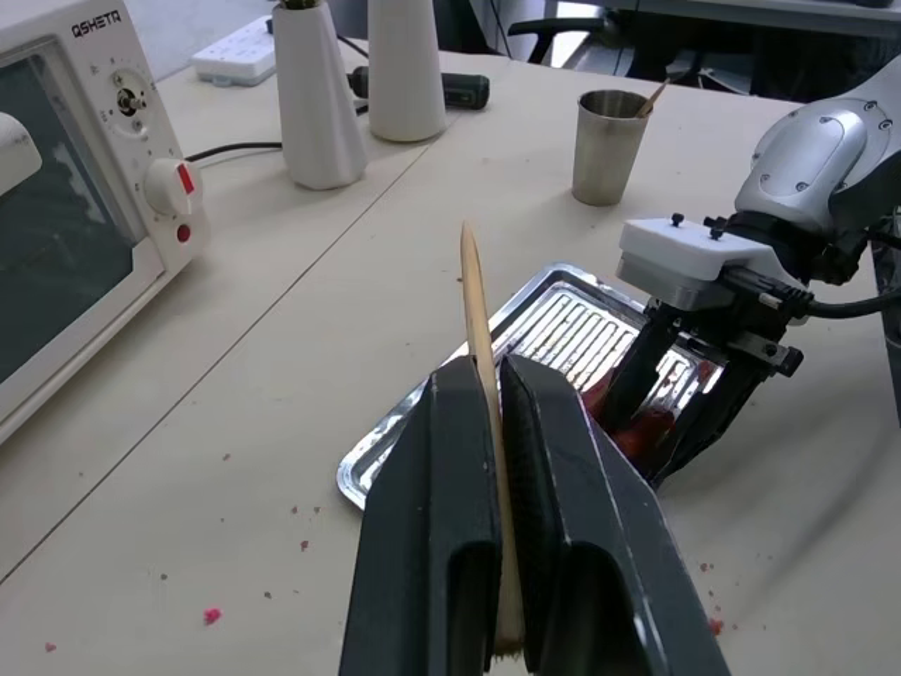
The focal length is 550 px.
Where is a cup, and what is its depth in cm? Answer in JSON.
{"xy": [608, 133], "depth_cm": 43.3}
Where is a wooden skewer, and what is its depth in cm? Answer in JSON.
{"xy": [511, 627], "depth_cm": 6.7}
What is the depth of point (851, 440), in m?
0.296
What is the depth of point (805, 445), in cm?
29.4
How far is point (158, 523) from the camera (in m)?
0.286
